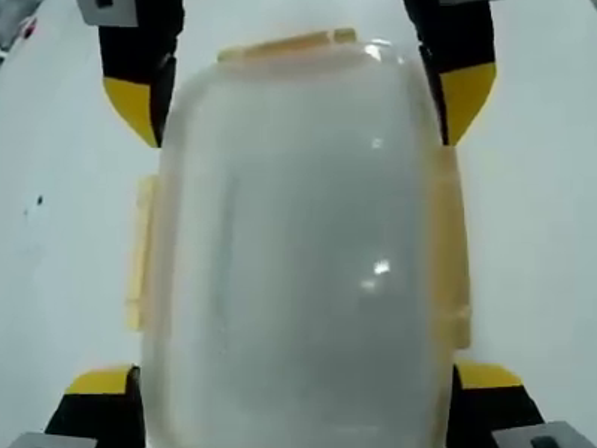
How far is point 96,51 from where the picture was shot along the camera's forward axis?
290mm

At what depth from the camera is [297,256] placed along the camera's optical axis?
0.156m

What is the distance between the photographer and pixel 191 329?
161 millimetres

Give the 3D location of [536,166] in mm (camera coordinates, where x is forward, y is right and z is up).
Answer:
(147, 142, 34)

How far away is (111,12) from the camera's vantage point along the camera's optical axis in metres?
0.071

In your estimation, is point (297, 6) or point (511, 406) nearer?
point (511, 406)

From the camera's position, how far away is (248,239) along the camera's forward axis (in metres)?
0.165

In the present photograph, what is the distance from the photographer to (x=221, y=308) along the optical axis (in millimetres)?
159

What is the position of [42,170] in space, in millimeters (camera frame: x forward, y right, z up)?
(257, -277, 57)

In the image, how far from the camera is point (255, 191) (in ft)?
0.559

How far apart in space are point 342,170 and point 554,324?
14.9 cm

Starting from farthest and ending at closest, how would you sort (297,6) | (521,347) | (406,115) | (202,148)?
(297,6)
(202,148)
(406,115)
(521,347)

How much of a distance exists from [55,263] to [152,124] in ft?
0.648

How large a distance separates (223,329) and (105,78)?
130mm

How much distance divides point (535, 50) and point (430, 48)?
0.180 m

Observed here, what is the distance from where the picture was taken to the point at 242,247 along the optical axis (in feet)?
0.540

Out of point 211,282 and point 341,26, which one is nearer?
point 211,282

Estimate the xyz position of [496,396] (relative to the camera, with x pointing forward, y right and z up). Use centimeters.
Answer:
(7.1, 5.9, -5.2)

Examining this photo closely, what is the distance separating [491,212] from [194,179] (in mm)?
173

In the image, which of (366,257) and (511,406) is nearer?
(511,406)

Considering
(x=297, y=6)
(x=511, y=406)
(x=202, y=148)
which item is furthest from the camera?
(x=297, y=6)

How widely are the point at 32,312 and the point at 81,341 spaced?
0.294ft

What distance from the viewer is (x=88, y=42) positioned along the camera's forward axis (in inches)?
12.11
